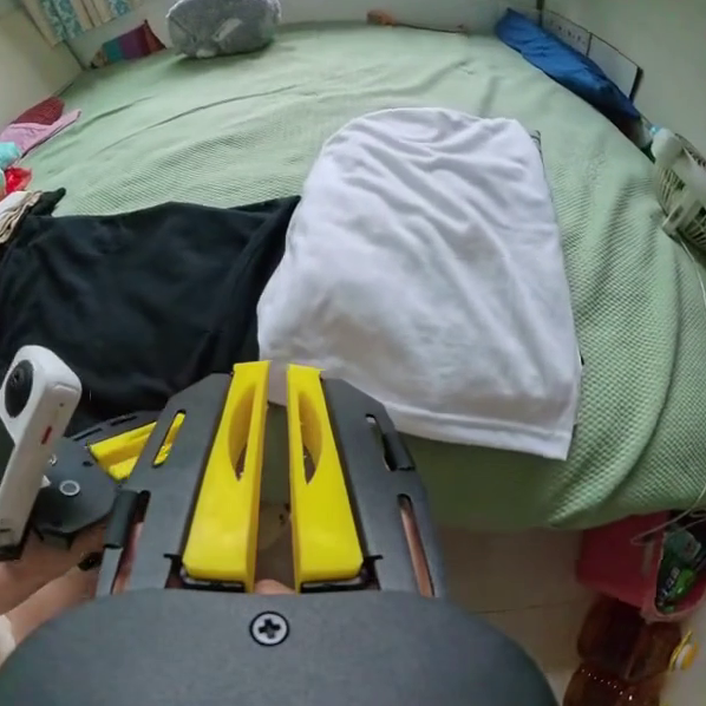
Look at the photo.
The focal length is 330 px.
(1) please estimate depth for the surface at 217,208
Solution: 39.7 centimetres or so.
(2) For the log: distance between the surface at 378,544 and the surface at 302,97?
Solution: Looks like 75.5 centimetres.
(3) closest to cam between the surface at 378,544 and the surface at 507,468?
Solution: The surface at 378,544 is closest.
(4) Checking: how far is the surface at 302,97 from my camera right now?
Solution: Close to 55.8 centimetres.
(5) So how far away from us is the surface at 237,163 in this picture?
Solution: Depth: 45.5 centimetres.
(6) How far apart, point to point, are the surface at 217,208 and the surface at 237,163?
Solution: Close to 12.1 centimetres.
